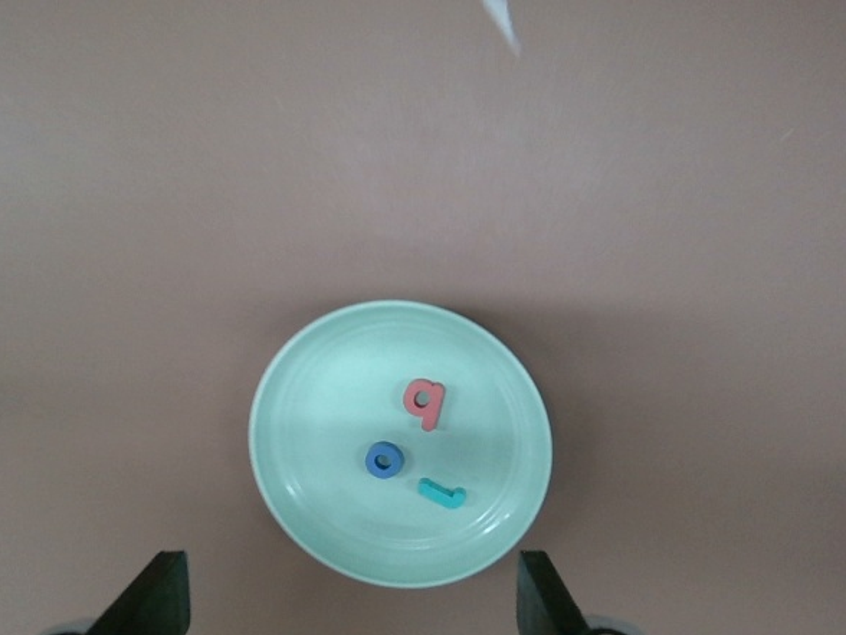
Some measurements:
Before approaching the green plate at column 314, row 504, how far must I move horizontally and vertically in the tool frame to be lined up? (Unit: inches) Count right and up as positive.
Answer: [-1.7, -2.6]
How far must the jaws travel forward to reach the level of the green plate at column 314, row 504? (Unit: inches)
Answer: 8.9
